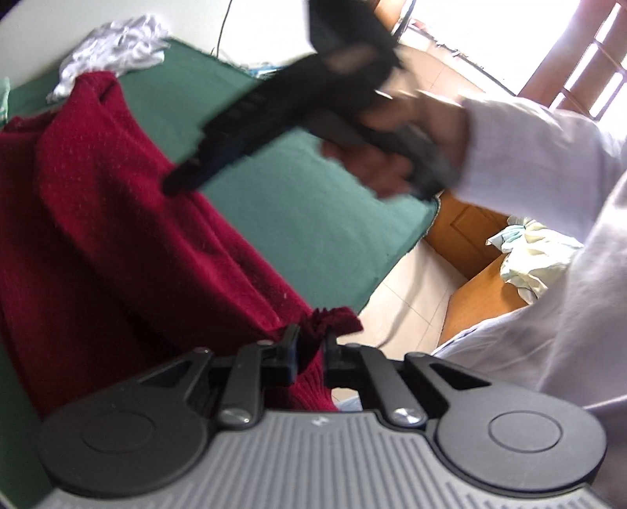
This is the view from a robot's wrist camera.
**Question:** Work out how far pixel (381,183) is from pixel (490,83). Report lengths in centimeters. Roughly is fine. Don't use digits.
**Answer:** two hundred forty-three centimetres

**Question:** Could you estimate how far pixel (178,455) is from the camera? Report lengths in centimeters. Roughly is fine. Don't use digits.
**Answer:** four centimetres

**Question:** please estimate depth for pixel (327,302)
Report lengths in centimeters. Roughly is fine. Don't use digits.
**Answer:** twenty-three centimetres

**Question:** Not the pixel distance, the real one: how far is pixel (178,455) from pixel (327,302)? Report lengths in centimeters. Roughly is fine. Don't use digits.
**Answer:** nineteen centimetres

